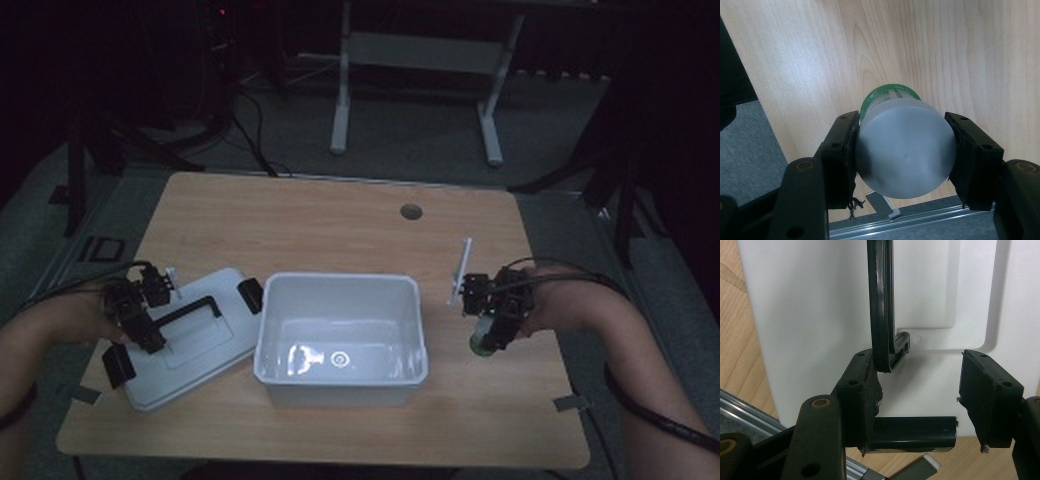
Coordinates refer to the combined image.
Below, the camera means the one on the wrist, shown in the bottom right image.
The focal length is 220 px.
How far away does the spot at (x=774, y=415) sit from the point where this was shot in meters?
Close to 0.179 metres.

What distance separates the spot at (x=986, y=307) from the camera in meters?
Maybe 0.121 metres.

What's the range from the camera to the spot at (x=945, y=358) in meters?
0.132 metres.

please estimate depth for the spot at (x=828, y=403)
I need it in meters.
About 0.075 metres.

How far into the scene is the spot at (x=1018, y=325), counting from the camera in meters?
It's about 0.119 metres away.

How much distance lies between the spot at (x=828, y=403) and the spot at (x=945, y=358), point to point in meters?
I'd say 0.083 metres.

Range to the spot at (x=909, y=420) in meters?
Depth: 0.143 metres.

